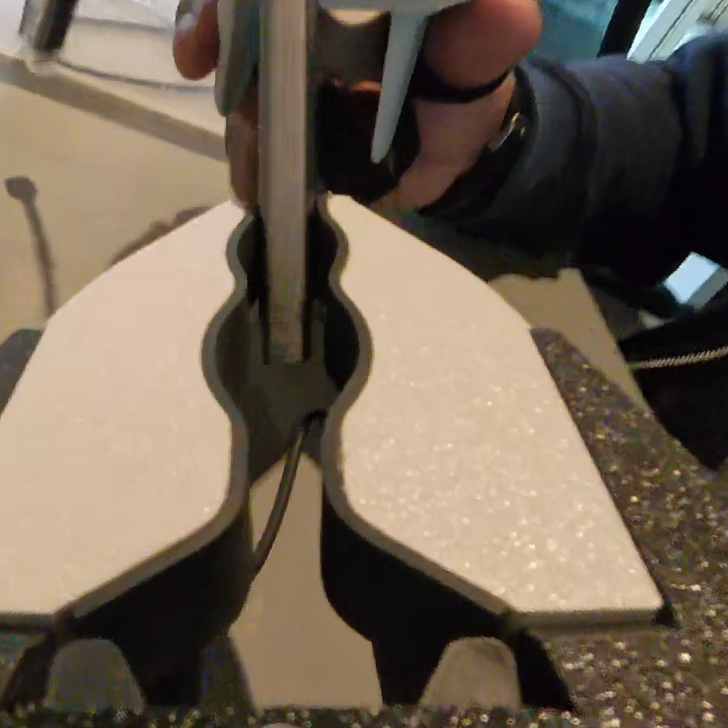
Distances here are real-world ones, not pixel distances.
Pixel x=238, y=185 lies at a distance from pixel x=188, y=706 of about 16 cm.
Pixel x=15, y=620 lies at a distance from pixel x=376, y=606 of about 3 cm.
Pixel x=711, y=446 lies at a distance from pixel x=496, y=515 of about 34 cm.
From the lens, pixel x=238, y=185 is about 25 cm away.
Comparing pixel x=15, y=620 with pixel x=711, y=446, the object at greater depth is pixel x=711, y=446.
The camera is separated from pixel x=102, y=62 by 34 cm.
